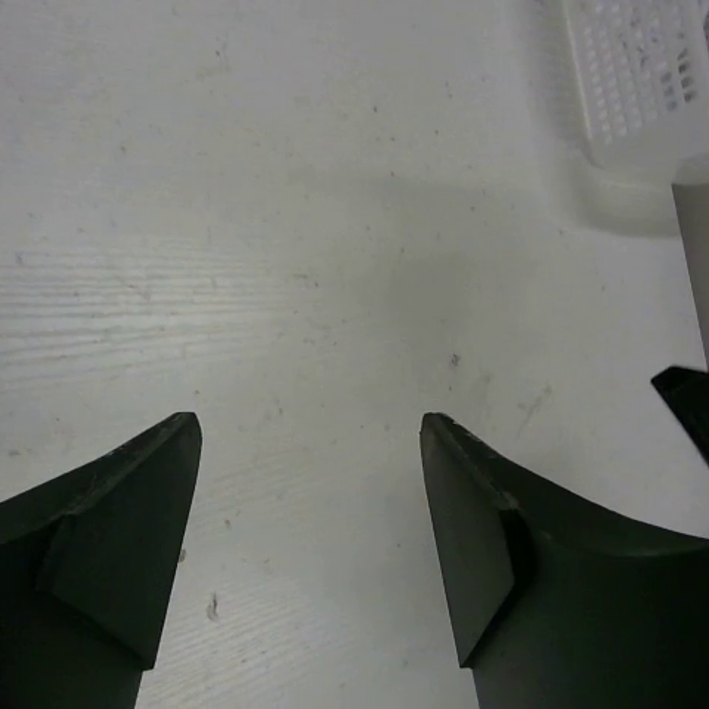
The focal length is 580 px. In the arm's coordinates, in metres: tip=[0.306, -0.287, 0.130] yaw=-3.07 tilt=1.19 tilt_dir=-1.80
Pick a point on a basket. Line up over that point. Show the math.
Basket: at (689, 81)
Where the gripper would land: (148, 449)
Gap right in the image ≈ 0.335 m
Gap up in the image ≈ 0.264 m
Image right, in the arm's axes = (cos(yaw), sin(yaw)) = (cos(-3.07), sin(-3.07)) = (-0.997, -0.072)
Image up, in the arm's axes = (-sin(yaw), cos(yaw)) = (0.072, -0.997)
Move = gap right × image right + gap up × image up = 0.335 × (-0.997, -0.072) + 0.264 × (0.072, -0.997) = (-0.315, -0.287) m
New position = tip + move = (0.306, -0.287) + (-0.315, -0.287) = (-0.009, -0.574) m
Length of the move = √((-0.315)² + (-0.287)²) = 0.426 m
Lined up before the move (within 0.02 m)? 0.426 ≥ 0.02, so no
